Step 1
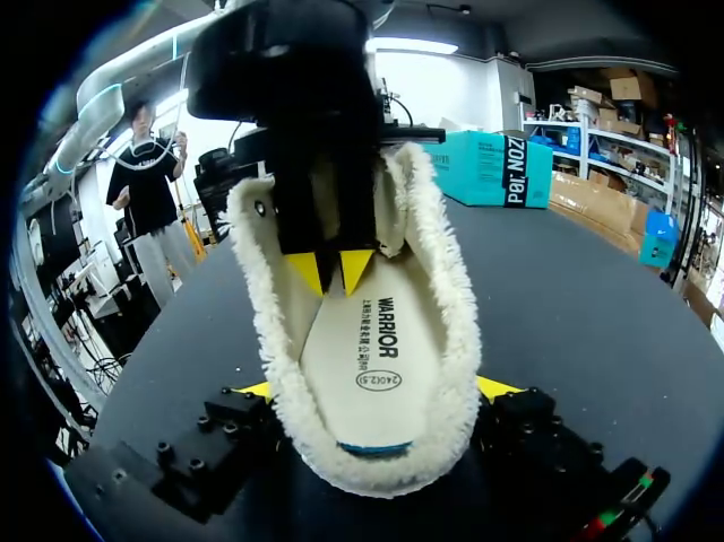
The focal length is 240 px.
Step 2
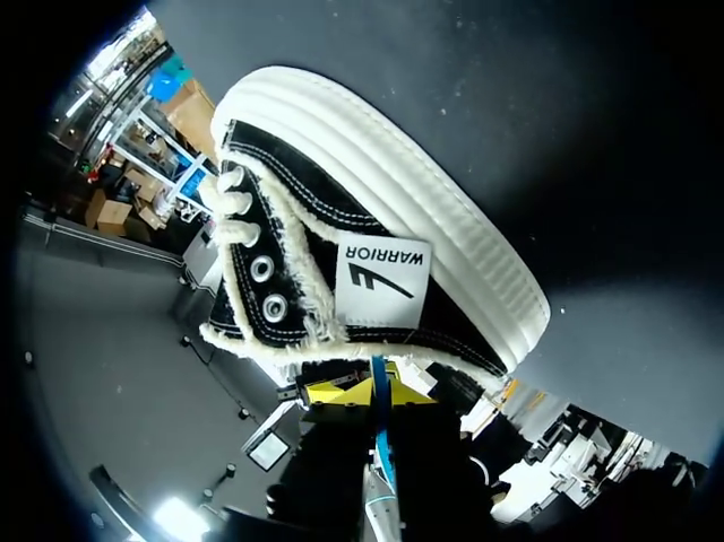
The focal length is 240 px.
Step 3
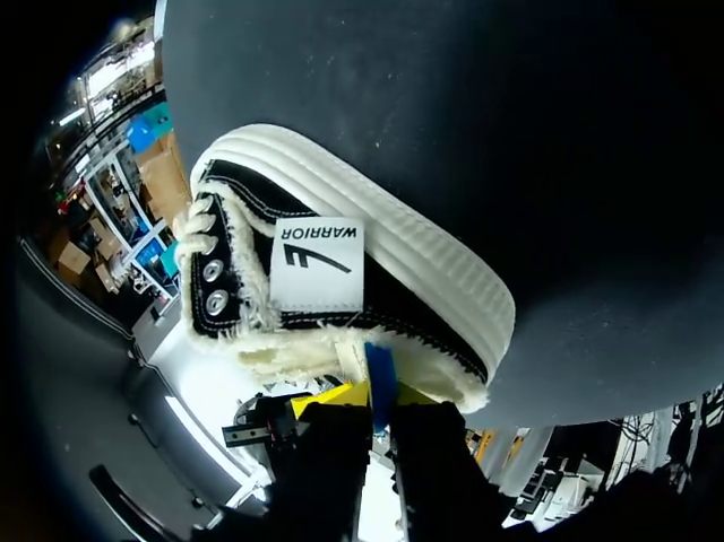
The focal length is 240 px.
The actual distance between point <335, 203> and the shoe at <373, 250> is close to 0.03 m.
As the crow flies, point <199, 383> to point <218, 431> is 0.72 m.
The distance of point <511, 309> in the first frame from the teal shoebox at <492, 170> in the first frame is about 0.33 m.
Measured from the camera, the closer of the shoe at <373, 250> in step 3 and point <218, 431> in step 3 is the shoe at <373, 250> in step 3.
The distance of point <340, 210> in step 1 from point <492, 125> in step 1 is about 3.93 m.
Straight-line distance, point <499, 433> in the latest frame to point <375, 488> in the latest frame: 2.01 m.
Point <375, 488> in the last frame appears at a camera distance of 2.24 m.
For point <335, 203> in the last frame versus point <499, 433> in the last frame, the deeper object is point <499, 433> in the last frame.
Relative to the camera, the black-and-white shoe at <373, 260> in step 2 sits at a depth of 0.09 m.
